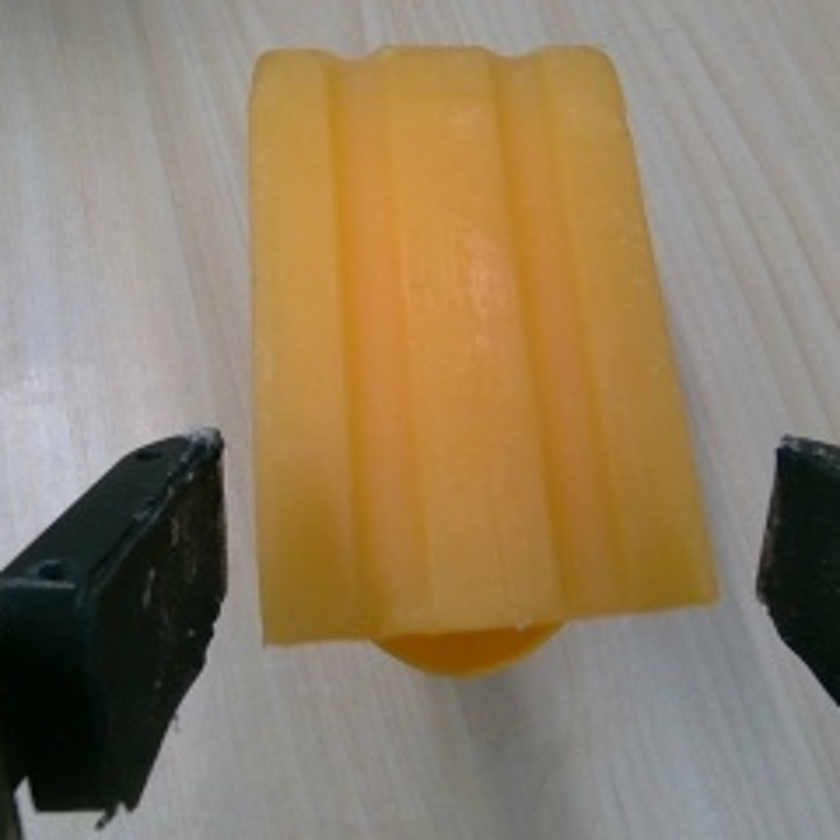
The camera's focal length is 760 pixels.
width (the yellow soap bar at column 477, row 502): 0.069m
